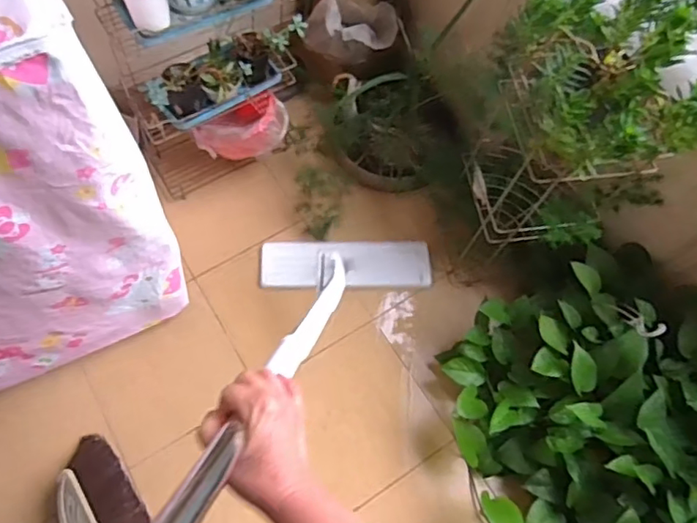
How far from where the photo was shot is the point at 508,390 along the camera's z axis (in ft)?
3.664

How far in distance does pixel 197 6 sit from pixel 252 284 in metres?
0.594

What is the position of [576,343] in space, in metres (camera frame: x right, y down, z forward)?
(0.405, 0.145, 1.058)

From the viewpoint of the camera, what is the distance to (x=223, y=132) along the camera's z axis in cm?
117.7

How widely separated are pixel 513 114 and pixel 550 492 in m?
0.693

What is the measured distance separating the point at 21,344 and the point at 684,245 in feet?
3.999

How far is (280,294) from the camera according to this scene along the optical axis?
4.114 feet

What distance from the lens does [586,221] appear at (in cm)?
104.0

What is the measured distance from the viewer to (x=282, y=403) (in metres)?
0.466

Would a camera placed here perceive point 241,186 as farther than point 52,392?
Yes

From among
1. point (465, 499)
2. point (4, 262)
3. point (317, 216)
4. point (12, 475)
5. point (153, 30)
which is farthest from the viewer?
point (317, 216)

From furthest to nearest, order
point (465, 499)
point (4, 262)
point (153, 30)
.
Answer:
point (465, 499), point (153, 30), point (4, 262)

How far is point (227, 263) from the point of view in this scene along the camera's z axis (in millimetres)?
1289

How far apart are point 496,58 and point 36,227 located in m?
0.901

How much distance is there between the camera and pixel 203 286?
125.0 cm

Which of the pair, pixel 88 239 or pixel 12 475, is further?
pixel 12 475

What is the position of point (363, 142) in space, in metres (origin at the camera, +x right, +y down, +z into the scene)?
(0.031, -0.292, 1.356)

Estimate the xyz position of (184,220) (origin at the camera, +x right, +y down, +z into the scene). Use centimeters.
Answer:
(-40.4, -10.0, 132.8)

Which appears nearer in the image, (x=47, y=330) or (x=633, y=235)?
(x=47, y=330)

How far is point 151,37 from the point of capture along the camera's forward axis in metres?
0.914

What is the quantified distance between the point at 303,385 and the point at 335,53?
2.629 ft

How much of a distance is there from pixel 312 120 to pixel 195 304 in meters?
0.507

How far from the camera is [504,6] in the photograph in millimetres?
1134
